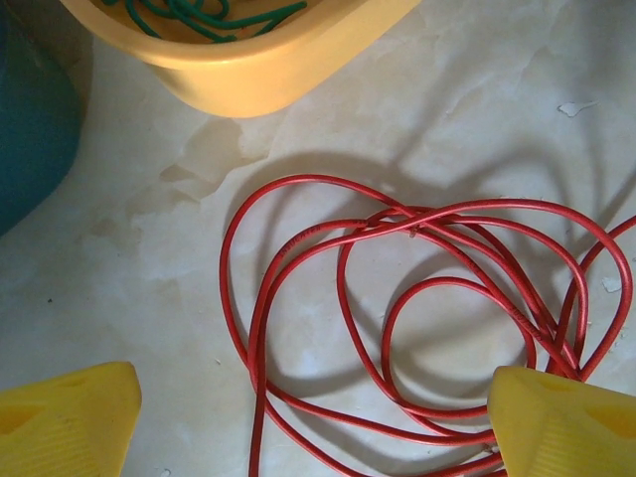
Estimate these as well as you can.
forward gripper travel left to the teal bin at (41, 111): 6.5 centimeters.
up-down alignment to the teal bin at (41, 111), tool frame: Up 5.4 centimeters.
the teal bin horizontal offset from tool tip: Left 9.2 centimeters.
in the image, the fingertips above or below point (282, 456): Above.
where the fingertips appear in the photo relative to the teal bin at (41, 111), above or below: Below.
